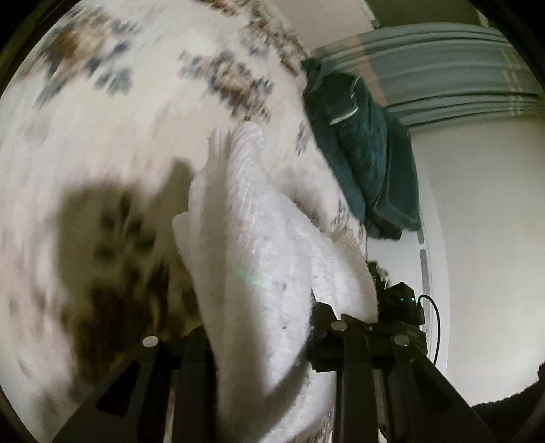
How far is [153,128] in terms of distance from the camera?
0.210 m

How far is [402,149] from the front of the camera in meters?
0.869

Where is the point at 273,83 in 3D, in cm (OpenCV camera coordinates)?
(0.1, -41.8, 48.3)

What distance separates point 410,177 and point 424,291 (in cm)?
59.1

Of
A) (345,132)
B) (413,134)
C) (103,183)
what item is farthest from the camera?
(413,134)

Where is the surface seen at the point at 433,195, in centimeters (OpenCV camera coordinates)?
(100.8, -23.6, 102.9)

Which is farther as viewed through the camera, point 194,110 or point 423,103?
point 423,103

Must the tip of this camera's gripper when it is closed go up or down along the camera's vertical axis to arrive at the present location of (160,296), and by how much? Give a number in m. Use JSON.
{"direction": "down", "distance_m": 0.036}

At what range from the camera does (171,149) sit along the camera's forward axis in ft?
0.762

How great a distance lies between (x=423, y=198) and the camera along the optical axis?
3.483 feet

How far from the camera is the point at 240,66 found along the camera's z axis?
37.4 cm

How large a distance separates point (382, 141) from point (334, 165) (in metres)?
0.288

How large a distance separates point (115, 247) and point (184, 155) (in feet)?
0.488

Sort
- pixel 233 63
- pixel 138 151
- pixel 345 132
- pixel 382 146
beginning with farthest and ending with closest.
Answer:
pixel 382 146, pixel 345 132, pixel 233 63, pixel 138 151

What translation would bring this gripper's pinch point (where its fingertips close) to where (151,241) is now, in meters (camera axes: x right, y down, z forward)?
(-0.133, -0.025, 0.073)

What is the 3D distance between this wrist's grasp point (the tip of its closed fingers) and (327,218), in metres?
0.535

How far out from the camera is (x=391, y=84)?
1.030 meters

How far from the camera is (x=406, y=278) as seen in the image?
3.062 ft

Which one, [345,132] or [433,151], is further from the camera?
[433,151]

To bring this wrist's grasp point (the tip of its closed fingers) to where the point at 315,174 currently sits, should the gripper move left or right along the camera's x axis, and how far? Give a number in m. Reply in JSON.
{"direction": "right", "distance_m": 0.126}

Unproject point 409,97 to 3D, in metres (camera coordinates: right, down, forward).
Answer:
(0.993, -0.989, 1.051)

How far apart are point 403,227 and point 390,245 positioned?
0.176 metres

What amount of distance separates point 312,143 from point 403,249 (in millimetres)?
809

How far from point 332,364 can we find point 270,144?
17.22 inches

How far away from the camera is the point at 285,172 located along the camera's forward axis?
0.461 meters

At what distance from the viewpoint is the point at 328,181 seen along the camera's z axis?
2.266 ft

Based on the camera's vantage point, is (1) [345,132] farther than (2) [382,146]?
No
